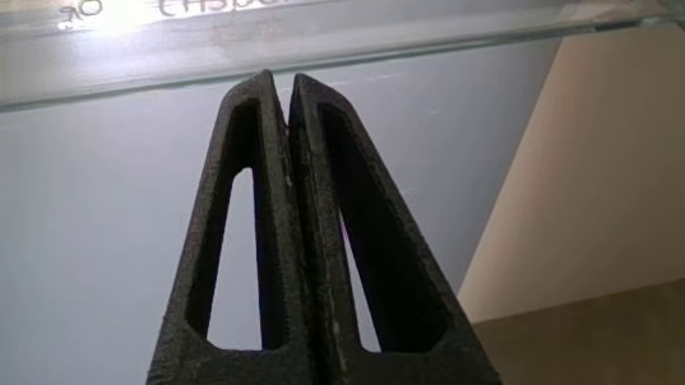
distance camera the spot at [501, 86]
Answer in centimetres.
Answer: 67.1cm
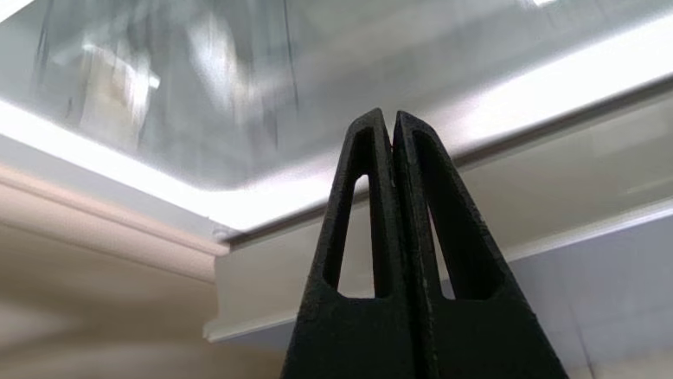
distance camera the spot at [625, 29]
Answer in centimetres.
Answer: 26.4cm
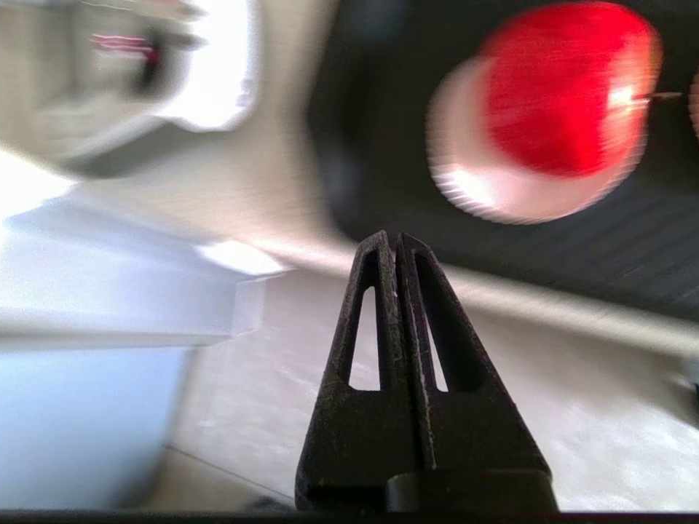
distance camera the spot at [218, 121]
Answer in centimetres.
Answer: 30.7cm
